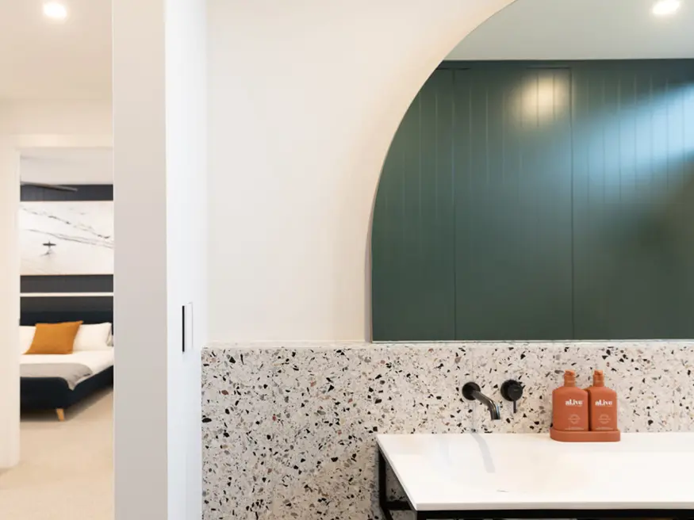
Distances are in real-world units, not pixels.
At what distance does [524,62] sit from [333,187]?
25.0 inches

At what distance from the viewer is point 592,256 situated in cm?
153

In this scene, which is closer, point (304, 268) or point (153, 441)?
point (153, 441)

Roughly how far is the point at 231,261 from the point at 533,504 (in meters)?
0.97

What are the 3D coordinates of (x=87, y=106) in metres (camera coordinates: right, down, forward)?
(-1.74, -1.03, 3.72)

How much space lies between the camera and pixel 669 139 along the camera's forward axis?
155 cm

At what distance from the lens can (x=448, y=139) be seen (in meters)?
1.55

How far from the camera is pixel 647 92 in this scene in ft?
5.05

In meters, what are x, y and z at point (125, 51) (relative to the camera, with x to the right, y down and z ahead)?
(-0.42, -0.40, 1.06)

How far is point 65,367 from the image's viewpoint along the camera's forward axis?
16.3 feet

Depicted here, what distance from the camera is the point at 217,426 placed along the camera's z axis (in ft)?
4.78

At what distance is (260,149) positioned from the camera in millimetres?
1569

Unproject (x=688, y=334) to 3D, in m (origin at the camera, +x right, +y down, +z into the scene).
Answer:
(0.94, 0.21, 1.53)

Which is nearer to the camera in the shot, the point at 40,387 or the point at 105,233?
the point at 40,387

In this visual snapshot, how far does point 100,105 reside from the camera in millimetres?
3734

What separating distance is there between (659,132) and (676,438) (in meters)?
0.83

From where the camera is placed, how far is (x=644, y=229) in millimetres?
1540

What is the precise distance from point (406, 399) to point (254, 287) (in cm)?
52

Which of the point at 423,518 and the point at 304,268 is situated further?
the point at 304,268

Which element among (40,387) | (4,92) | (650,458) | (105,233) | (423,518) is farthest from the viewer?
(105,233)

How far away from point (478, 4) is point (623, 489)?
130 cm

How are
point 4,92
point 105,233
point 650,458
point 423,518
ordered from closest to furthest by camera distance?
point 423,518, point 650,458, point 4,92, point 105,233

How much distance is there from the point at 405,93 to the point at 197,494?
1.21 metres
